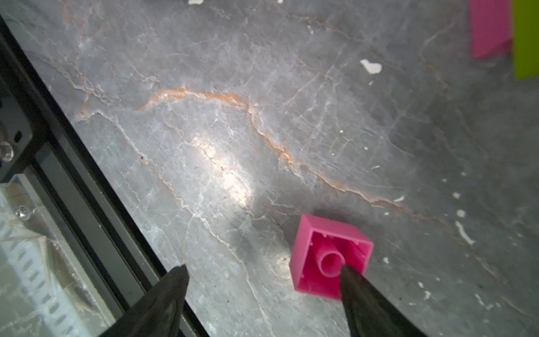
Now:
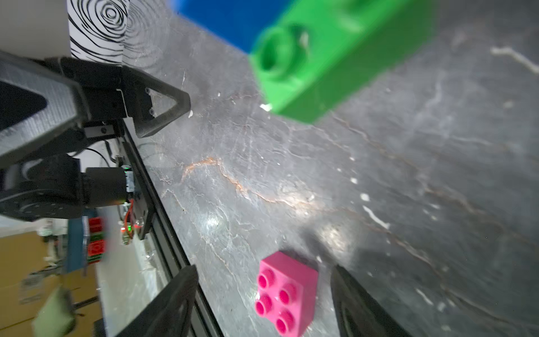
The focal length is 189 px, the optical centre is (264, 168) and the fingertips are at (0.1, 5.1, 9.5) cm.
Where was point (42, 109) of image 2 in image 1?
out of view
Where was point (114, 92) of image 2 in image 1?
out of view
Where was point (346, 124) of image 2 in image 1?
[472, 137]
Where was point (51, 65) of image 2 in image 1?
out of view
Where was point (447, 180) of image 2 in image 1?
[538, 218]
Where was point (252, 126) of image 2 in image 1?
[337, 83]
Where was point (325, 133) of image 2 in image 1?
[444, 136]
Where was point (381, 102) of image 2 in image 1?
[517, 131]
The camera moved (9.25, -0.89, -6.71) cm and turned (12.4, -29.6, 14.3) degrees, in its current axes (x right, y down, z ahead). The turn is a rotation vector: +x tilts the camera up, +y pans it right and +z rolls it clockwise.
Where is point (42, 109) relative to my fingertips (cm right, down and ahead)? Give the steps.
Match in image 1: out of view, so can't triangulate
Estimated depth ≈ 9.2 cm
Right of the camera ≈ -10.9 cm
Down from the camera ≈ -2.7 cm
Offset = (right, down, depth) - fingertips = (-10.9, -2.7, 9.2) - (0.1, 5.1, 9.5) = (-11.0, -7.8, -0.3) cm
Between the fingers? no
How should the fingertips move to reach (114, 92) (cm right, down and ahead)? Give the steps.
Match in image 1: out of view, so can't triangulate
Estimated depth ≈ 18.6 cm
Right of the camera ≈ -14.8 cm
Down from the camera ≈ -7.0 cm
Offset = (right, down, depth) - fingertips = (-14.8, -7.0, 18.6) - (0.1, 5.1, 9.5) = (-14.9, -12.1, 9.1) cm
Between the fingers? no
